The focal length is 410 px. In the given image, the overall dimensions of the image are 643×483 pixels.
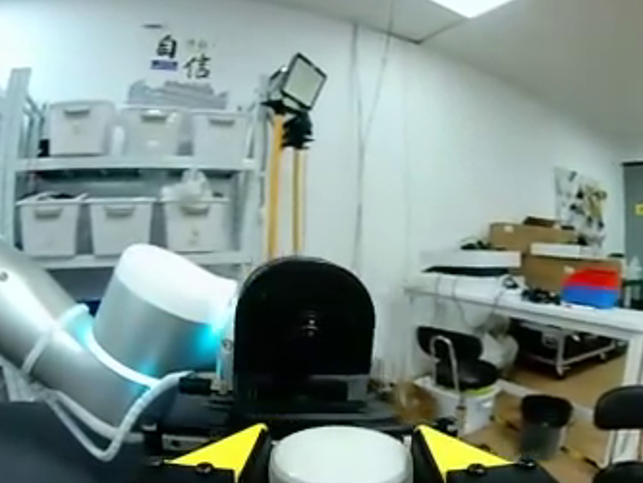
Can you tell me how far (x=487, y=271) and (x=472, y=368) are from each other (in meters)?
0.676

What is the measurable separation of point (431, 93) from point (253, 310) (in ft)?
9.945

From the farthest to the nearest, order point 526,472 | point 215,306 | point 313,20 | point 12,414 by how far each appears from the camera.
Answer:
point 313,20 > point 12,414 > point 215,306 > point 526,472

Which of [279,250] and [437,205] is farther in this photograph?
[437,205]

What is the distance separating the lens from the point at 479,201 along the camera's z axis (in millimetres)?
3038

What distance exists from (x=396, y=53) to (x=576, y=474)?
111.63 inches

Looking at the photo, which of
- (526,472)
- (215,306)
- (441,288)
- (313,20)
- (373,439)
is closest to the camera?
(526,472)

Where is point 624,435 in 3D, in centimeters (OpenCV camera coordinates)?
(125.6, 76.1, 119.1)

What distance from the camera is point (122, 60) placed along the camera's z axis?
6.413 ft

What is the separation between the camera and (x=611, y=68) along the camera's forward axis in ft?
8.379

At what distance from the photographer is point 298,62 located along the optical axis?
1602mm

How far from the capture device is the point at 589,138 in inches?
151.81

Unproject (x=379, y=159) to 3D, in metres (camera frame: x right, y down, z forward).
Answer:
(0.376, -0.549, 2.646)

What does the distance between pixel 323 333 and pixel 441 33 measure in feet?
10.037

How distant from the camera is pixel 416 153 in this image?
277.2cm

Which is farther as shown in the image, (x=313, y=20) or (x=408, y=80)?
(x=408, y=80)

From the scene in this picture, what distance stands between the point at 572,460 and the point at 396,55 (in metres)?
2.776

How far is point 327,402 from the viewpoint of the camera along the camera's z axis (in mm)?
183

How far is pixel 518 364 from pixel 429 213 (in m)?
1.398

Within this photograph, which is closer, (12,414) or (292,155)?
(12,414)

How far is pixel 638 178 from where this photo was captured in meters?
4.034

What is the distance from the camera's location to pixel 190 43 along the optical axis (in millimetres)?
2117

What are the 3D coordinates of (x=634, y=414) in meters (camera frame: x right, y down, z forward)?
(0.929, 0.481, 0.860)
